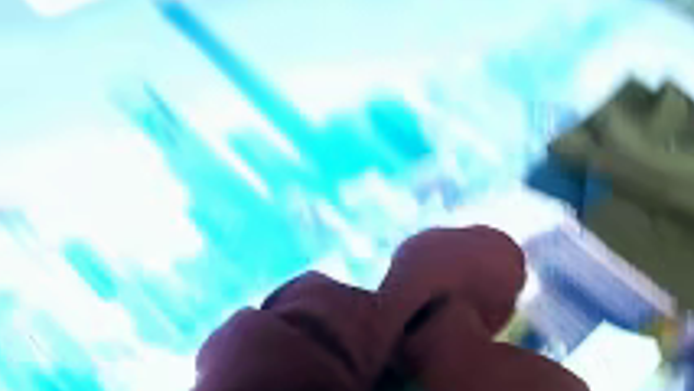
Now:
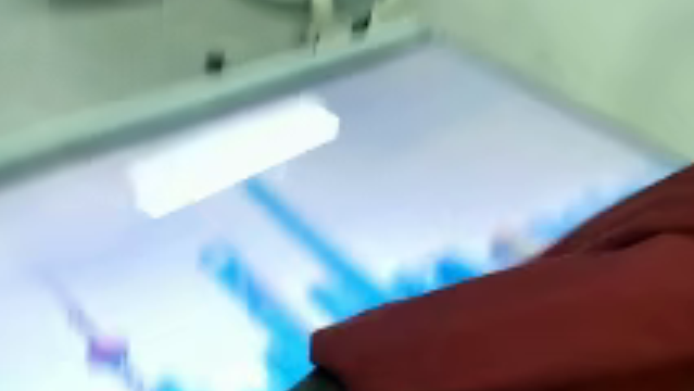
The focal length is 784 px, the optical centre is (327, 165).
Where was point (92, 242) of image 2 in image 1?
out of view
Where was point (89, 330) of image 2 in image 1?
out of view
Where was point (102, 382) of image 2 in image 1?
out of view
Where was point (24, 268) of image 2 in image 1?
out of view
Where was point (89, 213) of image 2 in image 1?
out of view
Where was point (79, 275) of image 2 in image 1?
out of view
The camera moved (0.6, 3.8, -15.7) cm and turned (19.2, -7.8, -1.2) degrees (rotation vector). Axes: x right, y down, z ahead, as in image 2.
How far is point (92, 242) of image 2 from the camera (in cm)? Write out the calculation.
Match in image 1: out of view, so can't triangulate
Depth ~ 81.9 cm
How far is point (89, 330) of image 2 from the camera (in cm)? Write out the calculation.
Match in image 1: out of view, so can't triangulate
Depth ~ 73.8 cm
